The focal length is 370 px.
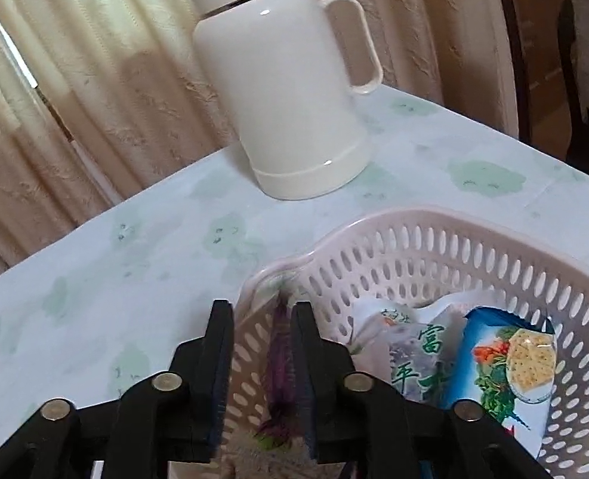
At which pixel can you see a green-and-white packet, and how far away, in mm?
(413, 348), 157 mm

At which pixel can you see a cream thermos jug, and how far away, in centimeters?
(287,69), 27.0 centimeters

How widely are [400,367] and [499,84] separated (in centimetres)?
112.7

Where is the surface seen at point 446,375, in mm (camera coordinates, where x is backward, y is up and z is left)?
(-138, -57, -65)

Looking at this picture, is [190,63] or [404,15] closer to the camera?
[190,63]

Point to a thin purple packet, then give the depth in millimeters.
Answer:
[278,371], 157 millimeters

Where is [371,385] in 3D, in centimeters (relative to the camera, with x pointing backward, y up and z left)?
(-7.7, -3.3, -1.8)

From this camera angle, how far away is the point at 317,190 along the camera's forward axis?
1.093 feet

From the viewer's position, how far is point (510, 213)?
0.787ft

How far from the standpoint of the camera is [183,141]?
87.4 cm

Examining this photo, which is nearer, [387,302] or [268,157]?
[387,302]

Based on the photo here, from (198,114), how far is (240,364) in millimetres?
784

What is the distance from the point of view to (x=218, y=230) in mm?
351

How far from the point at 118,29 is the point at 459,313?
87.4cm

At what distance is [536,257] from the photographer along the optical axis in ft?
0.433

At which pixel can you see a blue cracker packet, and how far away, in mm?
(507,360), 121 mm

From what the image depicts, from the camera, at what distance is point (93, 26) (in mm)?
628

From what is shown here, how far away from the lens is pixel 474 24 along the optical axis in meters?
0.842

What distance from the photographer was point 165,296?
0.306 meters

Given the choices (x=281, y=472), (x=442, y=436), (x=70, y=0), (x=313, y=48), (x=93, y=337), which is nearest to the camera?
(x=442, y=436)

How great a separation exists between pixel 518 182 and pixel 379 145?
15.1cm
